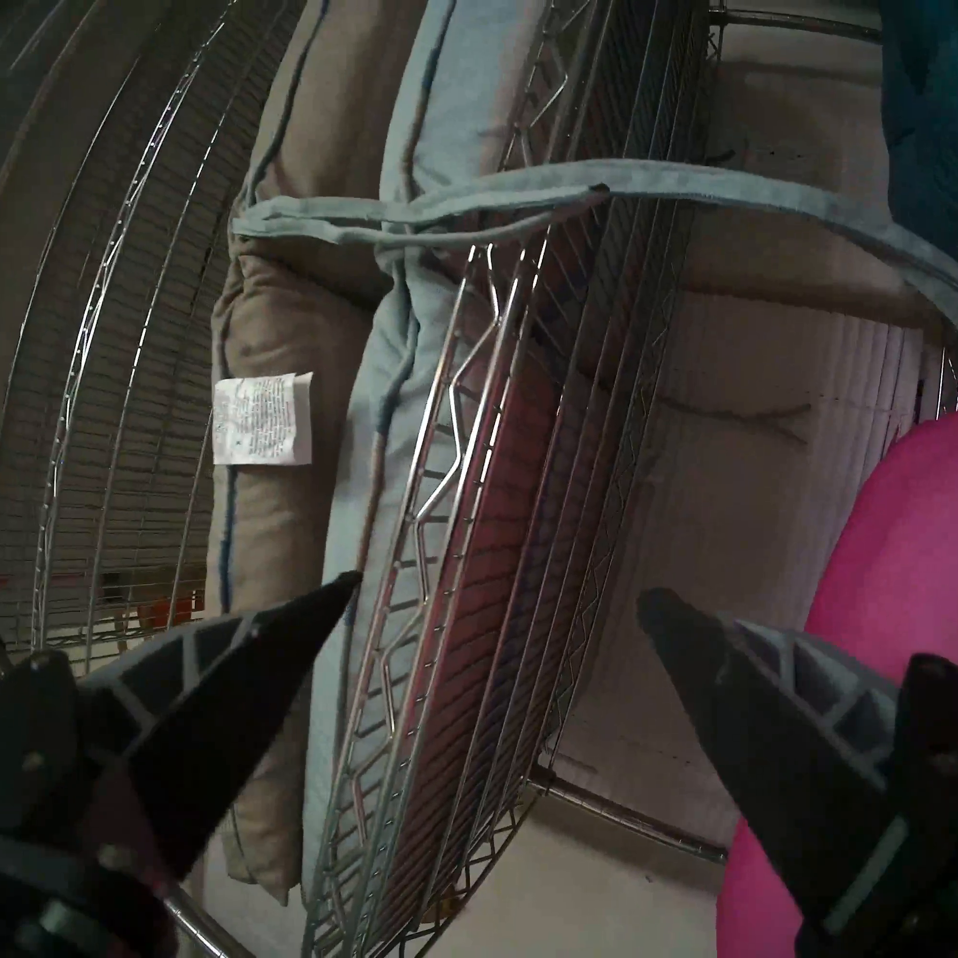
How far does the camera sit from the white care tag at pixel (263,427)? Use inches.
9.9 inches

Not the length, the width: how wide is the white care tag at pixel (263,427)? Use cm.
4.8 centimeters

